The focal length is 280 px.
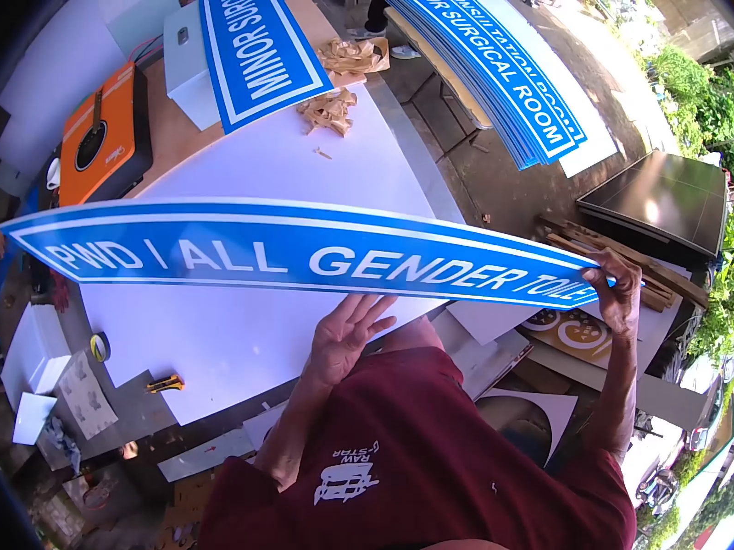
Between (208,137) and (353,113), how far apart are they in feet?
1.225

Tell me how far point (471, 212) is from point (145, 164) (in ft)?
4.868

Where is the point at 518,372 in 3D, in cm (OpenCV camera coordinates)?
(66.7, 43.1, 106.6)

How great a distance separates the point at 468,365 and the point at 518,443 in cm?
48.1

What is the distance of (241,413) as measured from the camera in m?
1.275

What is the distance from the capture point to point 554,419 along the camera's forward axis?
729 millimetres

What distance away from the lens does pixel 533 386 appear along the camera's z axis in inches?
38.05

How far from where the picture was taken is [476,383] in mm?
1140

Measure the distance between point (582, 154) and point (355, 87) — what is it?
2.538 ft

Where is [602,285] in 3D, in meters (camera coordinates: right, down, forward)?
(0.294, 0.010, 0.263)

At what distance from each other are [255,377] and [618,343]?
0.712 metres

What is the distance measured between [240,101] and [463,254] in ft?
1.441

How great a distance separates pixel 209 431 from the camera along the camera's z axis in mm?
1268

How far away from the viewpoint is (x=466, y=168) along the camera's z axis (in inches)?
56.30

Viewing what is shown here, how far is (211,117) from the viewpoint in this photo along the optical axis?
1.653 ft

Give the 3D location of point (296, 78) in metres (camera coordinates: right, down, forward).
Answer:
(-0.128, -0.344, 0.394)

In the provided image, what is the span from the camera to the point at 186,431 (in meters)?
1.245

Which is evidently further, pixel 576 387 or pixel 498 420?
pixel 498 420

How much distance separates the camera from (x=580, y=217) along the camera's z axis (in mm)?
1499
